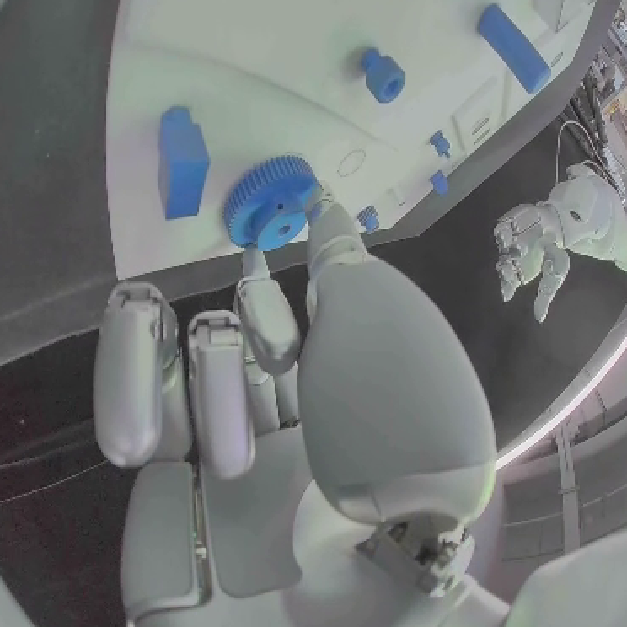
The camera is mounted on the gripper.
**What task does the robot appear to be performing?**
Grasping a blue gear

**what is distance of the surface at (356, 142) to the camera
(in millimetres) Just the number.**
125

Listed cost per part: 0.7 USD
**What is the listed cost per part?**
The listed cost per part is 0.7 USD.

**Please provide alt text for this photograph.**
A grey robotic hand pinches a blue gear above a pale surface scattered with other blue parts.

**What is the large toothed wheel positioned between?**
Two robotic fingertips

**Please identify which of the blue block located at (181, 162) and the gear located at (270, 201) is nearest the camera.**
blue block

